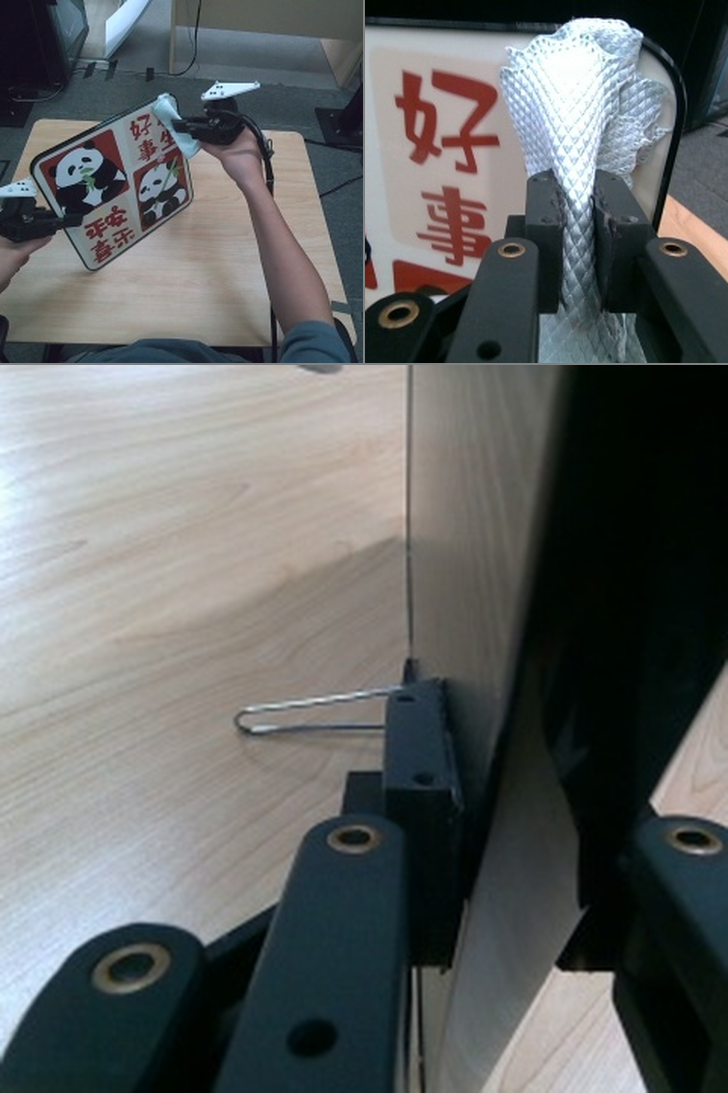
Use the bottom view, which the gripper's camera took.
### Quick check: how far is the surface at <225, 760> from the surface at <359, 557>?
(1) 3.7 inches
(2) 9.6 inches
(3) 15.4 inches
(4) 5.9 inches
4

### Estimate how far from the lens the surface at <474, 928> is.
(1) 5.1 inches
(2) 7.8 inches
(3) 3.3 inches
3

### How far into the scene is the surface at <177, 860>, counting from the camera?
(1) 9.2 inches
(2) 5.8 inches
1

